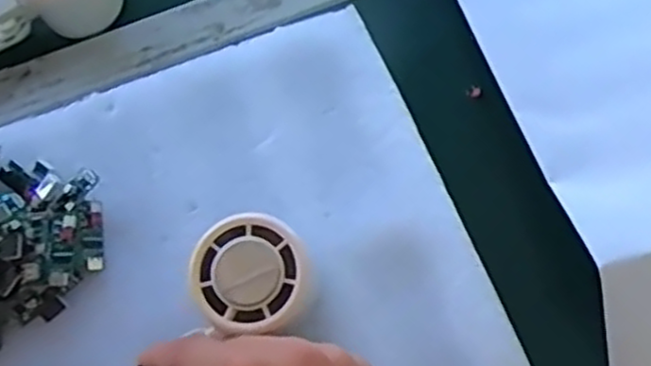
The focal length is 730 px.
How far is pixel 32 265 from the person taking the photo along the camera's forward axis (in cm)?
38.4

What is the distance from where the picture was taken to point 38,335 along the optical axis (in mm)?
383

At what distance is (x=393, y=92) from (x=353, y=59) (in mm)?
31

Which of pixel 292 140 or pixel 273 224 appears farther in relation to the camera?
pixel 292 140

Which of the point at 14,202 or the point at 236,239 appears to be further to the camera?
the point at 14,202

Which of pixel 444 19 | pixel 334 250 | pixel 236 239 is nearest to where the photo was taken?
pixel 236 239

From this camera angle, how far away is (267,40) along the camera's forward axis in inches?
17.41

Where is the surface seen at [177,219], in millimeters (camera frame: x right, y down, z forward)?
(-80, 20, 402)

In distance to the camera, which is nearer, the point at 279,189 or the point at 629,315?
the point at 629,315

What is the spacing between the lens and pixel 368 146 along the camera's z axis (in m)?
0.42

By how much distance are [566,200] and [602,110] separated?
0.07m

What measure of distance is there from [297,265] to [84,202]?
0.442 ft

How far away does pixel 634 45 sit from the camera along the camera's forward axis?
0.43m

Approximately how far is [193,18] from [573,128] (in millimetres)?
255

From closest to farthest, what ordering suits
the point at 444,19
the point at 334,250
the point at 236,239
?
the point at 236,239
the point at 334,250
the point at 444,19

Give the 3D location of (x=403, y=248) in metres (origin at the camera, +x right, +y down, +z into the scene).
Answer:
(0.042, 0.035, 0.393)

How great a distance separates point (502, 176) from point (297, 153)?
130 millimetres

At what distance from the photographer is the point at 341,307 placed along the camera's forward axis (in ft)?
1.24

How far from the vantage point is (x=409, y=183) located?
406 mm

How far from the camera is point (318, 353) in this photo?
30.3 cm

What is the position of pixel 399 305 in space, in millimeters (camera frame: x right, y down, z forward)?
(39, 63, 382)

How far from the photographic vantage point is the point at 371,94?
426mm

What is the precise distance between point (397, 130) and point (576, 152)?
10.0cm
